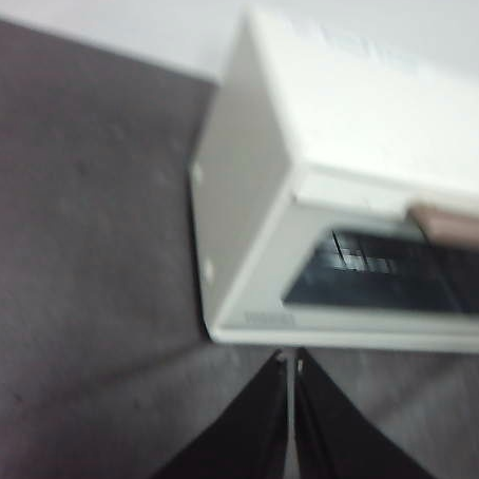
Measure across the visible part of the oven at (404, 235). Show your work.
Physical span ≈ 24.5 cm
Endpoints: (400, 349), (412, 69)
Span in the image = √((412 − 400)² + (349 − 69)²) = 280 px
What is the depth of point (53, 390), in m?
0.32
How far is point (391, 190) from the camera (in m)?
0.28
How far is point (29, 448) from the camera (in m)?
0.29
